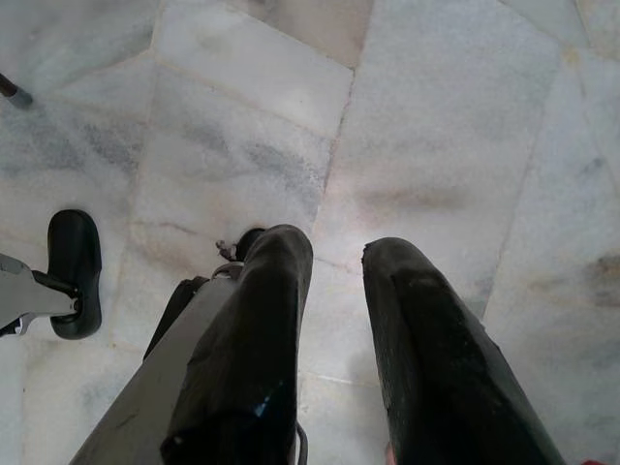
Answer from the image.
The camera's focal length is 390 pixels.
<question>What is the depth value of the surface at (387, 17)? Tell me briefly.</question>
<answer>Roughly 61.4 centimetres from the viewpoint.</answer>
<question>What's the distance from my viewpoint to the surface at (77, 109)? Tell me briefly.</question>
<answer>Roughly 59.5 centimetres.</answer>
<question>How far is it from the surface at (387, 17) over to the surface at (322, 343)? Tell me briefly.</question>
<answer>53.6 centimetres or so.</answer>
<question>How far are the surface at (526, 312) and the surface at (20, 267) from each other? Answer in a sentence.</question>
<answer>It's about 75.5 centimetres.</answer>
